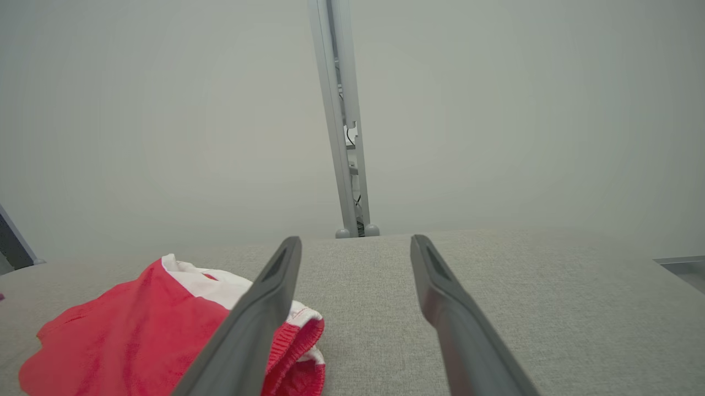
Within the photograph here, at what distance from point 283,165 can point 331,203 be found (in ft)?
0.484

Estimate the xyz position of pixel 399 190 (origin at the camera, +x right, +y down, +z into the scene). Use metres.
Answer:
(0.119, -0.074, 0.667)

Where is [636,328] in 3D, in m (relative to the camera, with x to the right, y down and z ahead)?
(0.232, 0.088, 0.208)

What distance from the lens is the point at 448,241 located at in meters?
0.370

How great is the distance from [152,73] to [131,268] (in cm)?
43.9

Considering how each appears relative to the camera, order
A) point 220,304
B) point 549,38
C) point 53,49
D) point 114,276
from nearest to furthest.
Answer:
point 220,304 → point 114,276 → point 549,38 → point 53,49

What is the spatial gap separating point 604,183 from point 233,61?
87.2 cm

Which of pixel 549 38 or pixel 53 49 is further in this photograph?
pixel 53 49

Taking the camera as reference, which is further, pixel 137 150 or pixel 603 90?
pixel 137 150

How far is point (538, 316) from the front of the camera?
231 millimetres

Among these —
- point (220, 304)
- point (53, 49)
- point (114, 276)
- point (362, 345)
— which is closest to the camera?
point (362, 345)

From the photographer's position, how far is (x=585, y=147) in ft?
1.908

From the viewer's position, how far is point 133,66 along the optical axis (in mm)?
567

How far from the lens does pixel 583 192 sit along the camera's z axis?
62.5 cm

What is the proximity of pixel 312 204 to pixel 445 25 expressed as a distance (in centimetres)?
47.1

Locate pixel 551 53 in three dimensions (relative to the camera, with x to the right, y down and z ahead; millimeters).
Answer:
(394, -329, 514)

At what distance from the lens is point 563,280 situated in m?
0.270

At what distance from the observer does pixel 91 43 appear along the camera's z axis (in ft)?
1.794

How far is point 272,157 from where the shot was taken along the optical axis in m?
0.640

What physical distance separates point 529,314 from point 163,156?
0.778 metres

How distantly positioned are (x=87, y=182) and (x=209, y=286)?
2.242 feet

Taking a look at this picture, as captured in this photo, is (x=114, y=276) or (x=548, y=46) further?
(x=548, y=46)

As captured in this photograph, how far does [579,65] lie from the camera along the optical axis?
1.699ft
